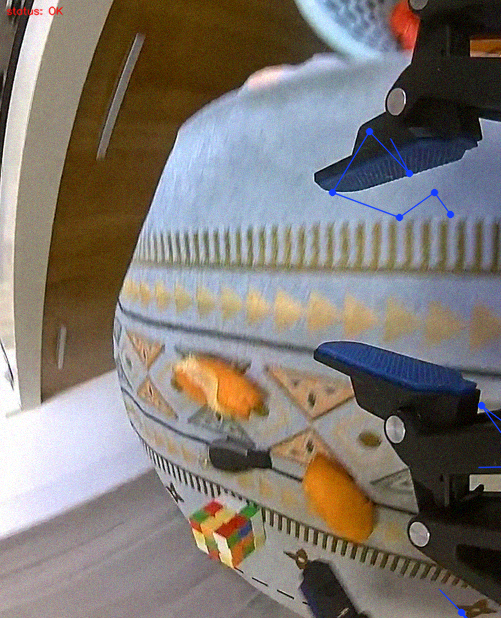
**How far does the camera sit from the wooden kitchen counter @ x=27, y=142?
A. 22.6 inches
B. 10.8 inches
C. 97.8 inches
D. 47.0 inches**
B

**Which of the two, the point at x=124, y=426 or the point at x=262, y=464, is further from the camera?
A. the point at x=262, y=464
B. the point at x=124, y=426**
B

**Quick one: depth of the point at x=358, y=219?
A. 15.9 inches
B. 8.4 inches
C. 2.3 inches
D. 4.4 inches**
B

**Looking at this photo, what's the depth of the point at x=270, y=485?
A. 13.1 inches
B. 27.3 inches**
A

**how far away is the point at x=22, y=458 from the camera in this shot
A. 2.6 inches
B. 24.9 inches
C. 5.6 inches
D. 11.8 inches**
B

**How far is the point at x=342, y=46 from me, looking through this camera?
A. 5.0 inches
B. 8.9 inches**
B

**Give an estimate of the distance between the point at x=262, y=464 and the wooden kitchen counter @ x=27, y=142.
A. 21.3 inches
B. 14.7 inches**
B

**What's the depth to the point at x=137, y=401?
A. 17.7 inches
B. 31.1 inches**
A

